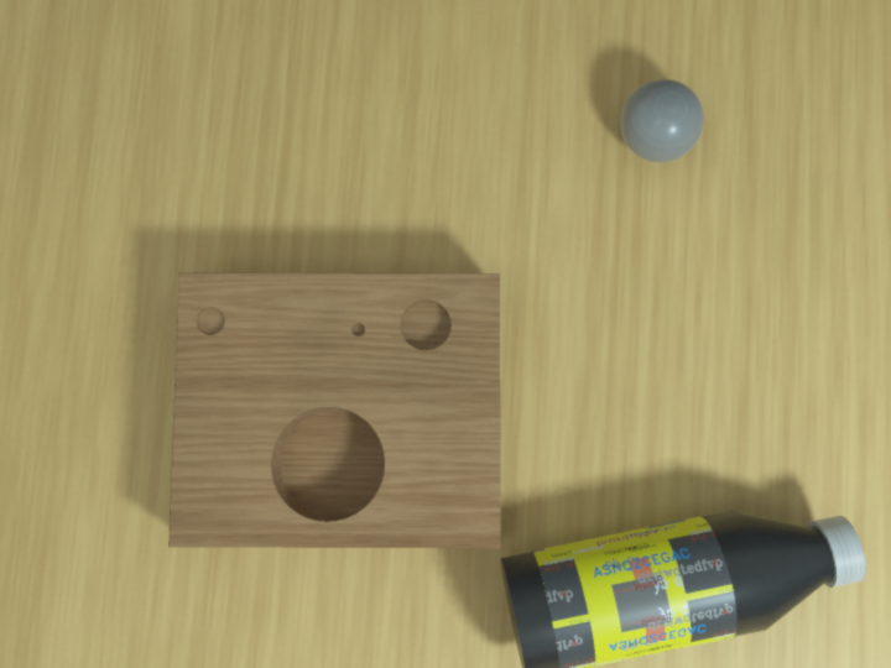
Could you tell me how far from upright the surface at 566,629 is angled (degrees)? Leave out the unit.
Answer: 81
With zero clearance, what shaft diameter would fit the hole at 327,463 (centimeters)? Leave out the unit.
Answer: 5.1
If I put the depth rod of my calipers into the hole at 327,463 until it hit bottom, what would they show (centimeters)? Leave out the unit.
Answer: 2.5
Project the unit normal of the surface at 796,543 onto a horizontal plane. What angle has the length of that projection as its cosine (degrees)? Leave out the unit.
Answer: 51
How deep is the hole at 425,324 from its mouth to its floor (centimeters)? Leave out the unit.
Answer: 0.8
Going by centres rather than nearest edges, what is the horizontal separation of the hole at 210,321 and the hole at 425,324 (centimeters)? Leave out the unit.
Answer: 9.8
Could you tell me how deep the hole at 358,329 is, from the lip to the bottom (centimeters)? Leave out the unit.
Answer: 0.4
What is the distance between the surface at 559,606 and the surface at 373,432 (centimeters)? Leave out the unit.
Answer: 11.8
